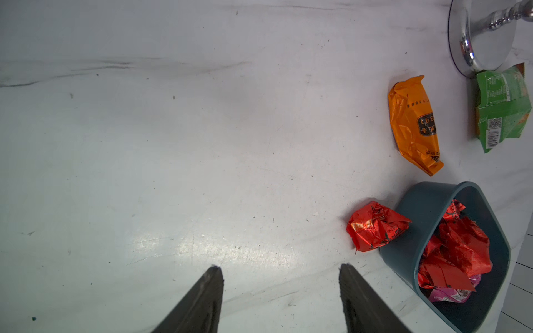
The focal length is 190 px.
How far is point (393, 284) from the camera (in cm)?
32.6
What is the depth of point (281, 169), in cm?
22.2
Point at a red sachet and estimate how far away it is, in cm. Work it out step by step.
Pixel: (376, 224)
Endpoints: (352, 239), (395, 212)
Size in pixels = sqrt((395 - 352)^2 + (239 - 212)^2) = 51 px
True size ≈ 7.4 cm
Depth = focal length * true size / size in pixels = 190 * 7.4 / 51 = 27.6 cm
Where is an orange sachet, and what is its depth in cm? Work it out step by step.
Pixel: (409, 106)
Endpoints: (402, 81), (425, 171)
Size in pixels = sqrt((425 - 402)^2 + (171 - 81)^2) = 93 px
True size ≈ 12.3 cm
Depth = focal length * true size / size in pixels = 190 * 12.3 / 93 = 25.1 cm
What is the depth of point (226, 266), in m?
0.21
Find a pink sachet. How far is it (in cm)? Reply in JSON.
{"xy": [441, 294], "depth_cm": 30.8}
